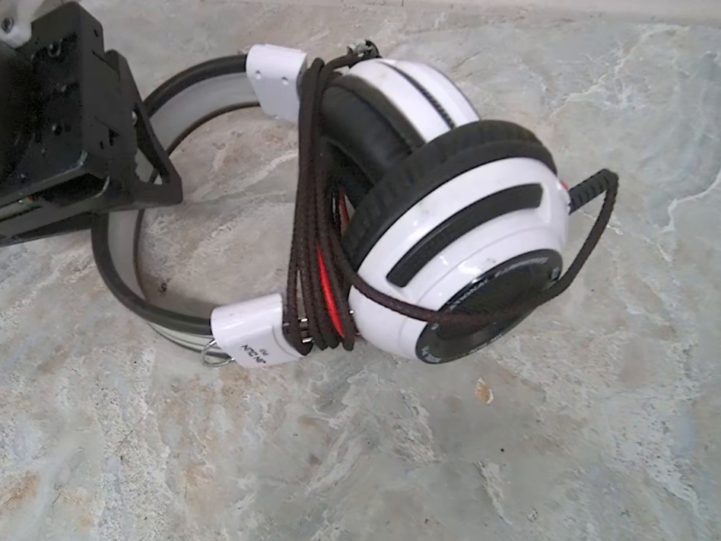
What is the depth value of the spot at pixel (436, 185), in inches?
That's 6.4 in.

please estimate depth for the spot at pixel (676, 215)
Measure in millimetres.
It's roughly 319 mm from the lens.

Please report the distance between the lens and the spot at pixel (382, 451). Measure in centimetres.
23.2 cm, roughly.

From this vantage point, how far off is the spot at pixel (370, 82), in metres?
Close to 0.187 m.

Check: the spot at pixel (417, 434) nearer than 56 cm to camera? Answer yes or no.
Yes

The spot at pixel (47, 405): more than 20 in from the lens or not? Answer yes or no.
No

